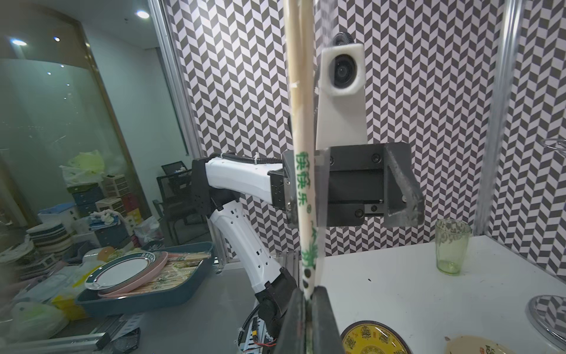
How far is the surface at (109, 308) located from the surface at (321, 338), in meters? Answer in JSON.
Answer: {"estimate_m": 0.798}
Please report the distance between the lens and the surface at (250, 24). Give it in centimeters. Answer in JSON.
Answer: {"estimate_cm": 56.0}
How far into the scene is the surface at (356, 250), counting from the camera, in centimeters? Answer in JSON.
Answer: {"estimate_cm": 76.1}
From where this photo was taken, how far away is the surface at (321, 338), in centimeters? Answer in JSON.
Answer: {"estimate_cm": 6.3}
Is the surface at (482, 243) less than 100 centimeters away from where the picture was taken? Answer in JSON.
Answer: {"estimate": true}
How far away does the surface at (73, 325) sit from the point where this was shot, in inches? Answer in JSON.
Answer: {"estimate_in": 22.3}
